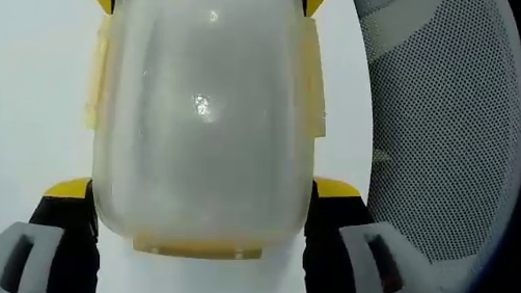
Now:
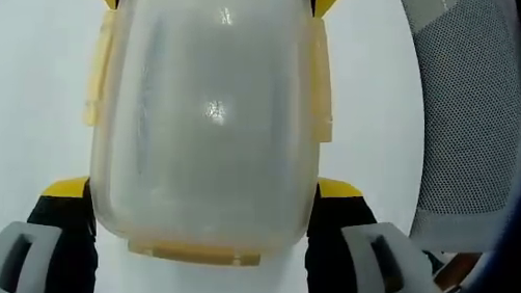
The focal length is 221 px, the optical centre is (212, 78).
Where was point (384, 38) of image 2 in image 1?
[322, 164]
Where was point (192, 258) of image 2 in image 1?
moved
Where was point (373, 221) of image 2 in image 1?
on the gripper
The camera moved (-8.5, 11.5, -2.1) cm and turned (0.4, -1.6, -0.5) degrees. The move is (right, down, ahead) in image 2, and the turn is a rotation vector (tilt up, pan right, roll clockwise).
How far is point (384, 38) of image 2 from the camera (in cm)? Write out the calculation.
In image 1: (322, 164)
Lens distortion: too large to triangulate
Depth: about 17.6 cm
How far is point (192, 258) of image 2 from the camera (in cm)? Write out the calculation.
In image 1: it moved, so can't triangulate
Depth: about 7.9 cm
